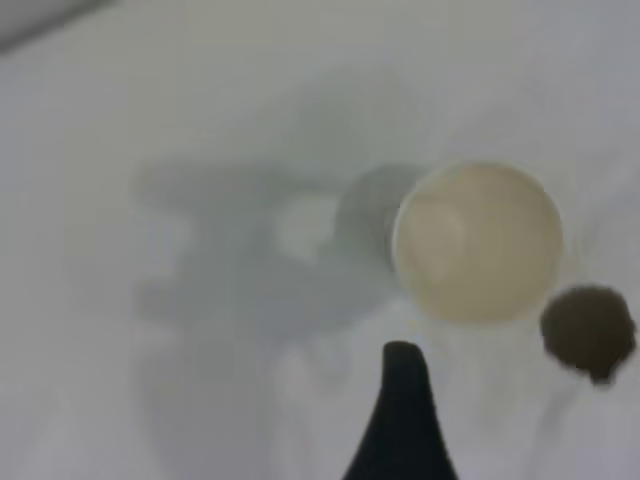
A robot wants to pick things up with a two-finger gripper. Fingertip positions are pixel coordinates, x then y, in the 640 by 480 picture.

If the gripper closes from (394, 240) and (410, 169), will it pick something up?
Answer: No

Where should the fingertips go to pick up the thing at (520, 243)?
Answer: [[453, 241], [514, 324]]

